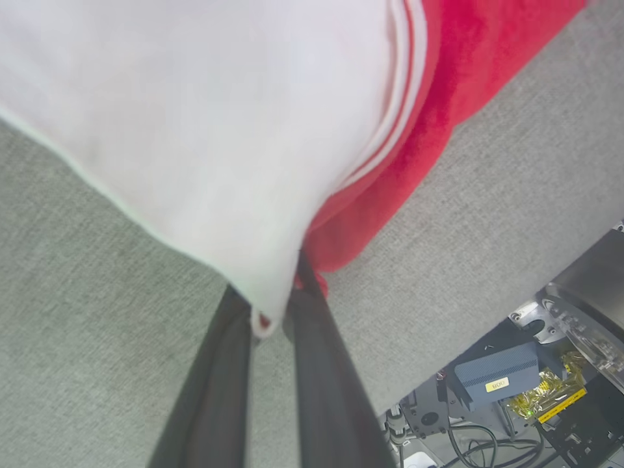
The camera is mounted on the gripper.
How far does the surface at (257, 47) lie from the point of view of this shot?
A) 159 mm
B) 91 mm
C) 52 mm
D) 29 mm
B)

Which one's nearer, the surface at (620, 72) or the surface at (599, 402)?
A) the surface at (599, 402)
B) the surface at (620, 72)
B)

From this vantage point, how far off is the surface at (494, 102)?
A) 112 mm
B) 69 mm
A)

